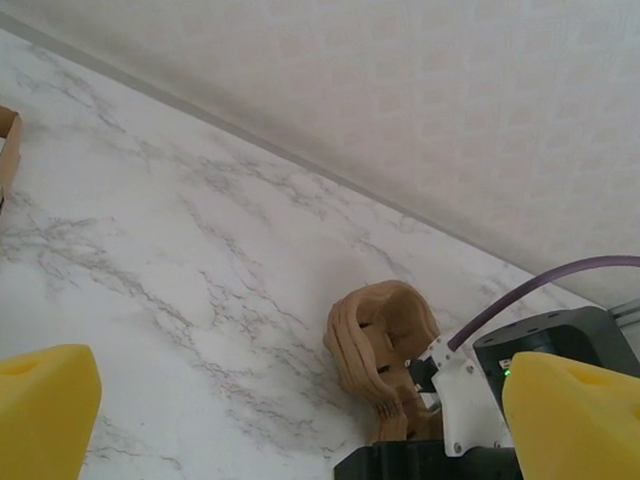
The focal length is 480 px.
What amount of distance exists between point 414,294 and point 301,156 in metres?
0.232

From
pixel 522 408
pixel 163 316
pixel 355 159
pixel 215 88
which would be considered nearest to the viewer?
pixel 522 408

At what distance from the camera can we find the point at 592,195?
63.3 centimetres

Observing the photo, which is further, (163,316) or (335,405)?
(335,405)

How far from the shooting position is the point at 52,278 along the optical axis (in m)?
0.371

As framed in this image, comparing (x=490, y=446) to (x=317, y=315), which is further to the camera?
(x=317, y=315)

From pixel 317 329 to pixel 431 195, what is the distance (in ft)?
0.910

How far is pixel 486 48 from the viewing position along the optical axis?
0.463m

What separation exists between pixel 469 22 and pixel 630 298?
0.649 meters

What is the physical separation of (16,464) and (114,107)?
473 millimetres

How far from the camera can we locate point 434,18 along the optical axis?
0.441 m

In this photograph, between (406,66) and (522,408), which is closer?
(522,408)

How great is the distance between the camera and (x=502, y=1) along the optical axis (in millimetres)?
423

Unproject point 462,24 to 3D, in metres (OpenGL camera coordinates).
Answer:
(0.133, 0.202, -0.444)

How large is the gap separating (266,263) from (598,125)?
1.297 feet

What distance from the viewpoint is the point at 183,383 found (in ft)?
1.287

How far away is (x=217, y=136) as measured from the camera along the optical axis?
21.06 inches

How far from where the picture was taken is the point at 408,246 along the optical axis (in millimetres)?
631

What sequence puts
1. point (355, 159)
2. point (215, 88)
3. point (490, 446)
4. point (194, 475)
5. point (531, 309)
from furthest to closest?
point (531, 309), point (355, 159), point (215, 88), point (194, 475), point (490, 446)

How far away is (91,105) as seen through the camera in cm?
46.3

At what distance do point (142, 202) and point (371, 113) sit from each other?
27.2cm

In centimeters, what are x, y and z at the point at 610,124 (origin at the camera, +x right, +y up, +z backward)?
(31.9, 12.7, -53.0)

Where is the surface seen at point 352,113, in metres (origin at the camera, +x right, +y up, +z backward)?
(0.037, 0.146, -0.548)
